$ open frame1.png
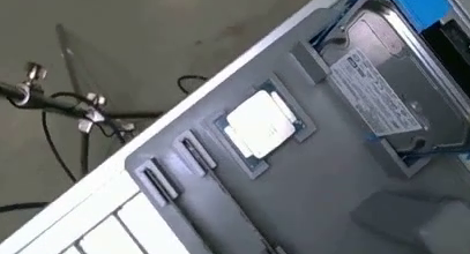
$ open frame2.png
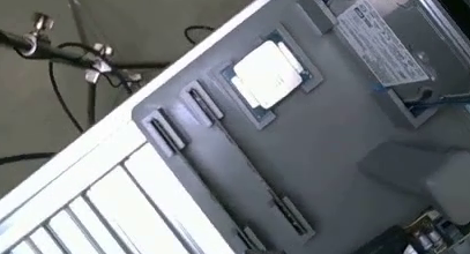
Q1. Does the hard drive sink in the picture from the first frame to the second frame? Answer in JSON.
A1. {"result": "no"}

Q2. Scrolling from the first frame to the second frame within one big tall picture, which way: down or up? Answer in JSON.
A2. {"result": "down"}

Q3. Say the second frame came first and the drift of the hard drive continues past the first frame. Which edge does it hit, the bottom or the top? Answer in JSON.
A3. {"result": "the bottom"}

